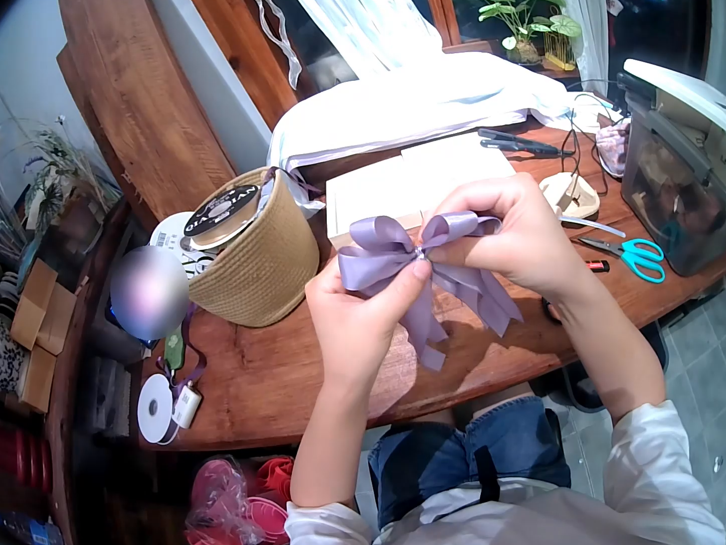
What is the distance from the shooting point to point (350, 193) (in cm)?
66.4

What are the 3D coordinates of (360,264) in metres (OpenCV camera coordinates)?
(-0.001, -0.005, 0.202)

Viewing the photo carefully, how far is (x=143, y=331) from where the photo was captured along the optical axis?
0.74 m

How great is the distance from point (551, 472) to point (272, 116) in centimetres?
103.1

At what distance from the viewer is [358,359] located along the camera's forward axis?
21.1 cm

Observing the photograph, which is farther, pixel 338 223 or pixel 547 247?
pixel 338 223

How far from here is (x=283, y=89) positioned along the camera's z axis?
659 mm

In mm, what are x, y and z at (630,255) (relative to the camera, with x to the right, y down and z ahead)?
(450, -38, 377)

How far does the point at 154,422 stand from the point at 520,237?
2.542 ft

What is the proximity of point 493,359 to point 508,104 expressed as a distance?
0.56 m

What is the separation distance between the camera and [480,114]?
59.5 cm

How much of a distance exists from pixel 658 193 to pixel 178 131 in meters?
0.92

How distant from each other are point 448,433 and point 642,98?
0.75m

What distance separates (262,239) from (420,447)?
50.5 centimetres

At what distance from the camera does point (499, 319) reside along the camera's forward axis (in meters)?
0.32

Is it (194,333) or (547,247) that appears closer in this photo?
(547,247)

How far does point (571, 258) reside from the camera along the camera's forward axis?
175mm

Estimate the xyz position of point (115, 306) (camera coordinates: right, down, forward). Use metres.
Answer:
(-0.880, 0.103, 0.827)

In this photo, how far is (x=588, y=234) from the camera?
1.408ft

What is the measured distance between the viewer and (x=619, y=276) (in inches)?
14.93
